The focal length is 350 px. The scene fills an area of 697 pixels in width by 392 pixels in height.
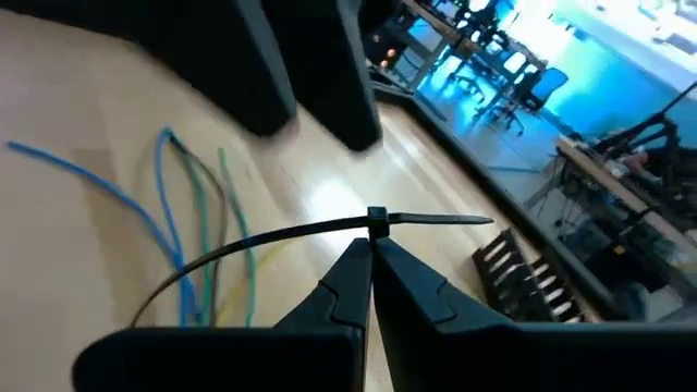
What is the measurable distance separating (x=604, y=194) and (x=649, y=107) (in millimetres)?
1227

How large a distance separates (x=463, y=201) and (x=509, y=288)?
15.5cm

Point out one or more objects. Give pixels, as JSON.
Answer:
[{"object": "black ziptie", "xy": [272, 236]}]

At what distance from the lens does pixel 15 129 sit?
0.175 meters

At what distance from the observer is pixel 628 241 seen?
2.065 metres

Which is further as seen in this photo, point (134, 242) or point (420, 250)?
point (420, 250)

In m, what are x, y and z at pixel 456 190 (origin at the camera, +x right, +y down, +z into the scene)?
(0.135, -0.005, 0.444)

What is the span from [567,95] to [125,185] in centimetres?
372.1

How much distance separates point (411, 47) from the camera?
10.206 feet

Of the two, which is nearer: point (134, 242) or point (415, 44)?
point (134, 242)

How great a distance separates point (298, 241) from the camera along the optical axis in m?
0.230

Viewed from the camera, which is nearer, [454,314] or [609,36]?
[454,314]

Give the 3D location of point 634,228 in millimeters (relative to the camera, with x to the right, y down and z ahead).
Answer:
(1666, 199, 2047)

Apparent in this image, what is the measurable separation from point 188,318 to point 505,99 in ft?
12.066

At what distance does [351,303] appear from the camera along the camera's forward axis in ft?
0.213

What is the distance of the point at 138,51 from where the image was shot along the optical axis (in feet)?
0.914

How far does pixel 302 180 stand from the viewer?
0.913ft

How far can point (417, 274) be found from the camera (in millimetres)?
77
